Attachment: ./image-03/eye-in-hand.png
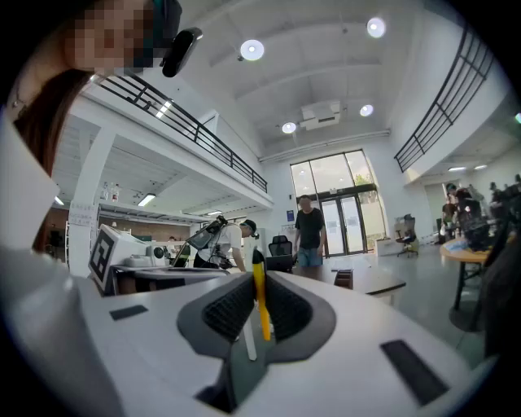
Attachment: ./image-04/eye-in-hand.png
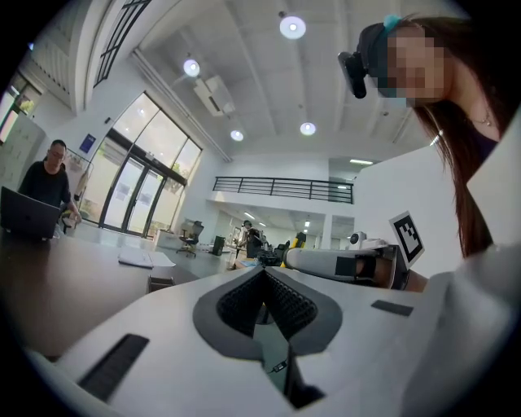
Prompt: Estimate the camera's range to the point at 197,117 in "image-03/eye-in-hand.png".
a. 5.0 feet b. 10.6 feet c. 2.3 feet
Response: b

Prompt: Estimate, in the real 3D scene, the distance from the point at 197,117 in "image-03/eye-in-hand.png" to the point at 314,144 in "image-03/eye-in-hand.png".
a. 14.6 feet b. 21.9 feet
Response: a

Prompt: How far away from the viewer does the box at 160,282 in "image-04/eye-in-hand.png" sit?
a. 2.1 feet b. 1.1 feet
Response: b

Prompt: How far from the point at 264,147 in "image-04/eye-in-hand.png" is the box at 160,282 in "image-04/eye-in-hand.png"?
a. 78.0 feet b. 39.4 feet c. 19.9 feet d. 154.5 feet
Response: c

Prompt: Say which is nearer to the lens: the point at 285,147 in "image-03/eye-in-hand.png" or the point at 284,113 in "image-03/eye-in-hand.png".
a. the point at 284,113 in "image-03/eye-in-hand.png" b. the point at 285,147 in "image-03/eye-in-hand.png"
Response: a

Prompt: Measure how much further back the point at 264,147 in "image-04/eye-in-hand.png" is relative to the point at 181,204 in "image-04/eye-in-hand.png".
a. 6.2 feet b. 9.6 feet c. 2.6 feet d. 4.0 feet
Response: d

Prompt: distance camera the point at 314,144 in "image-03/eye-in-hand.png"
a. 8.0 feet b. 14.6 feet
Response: b

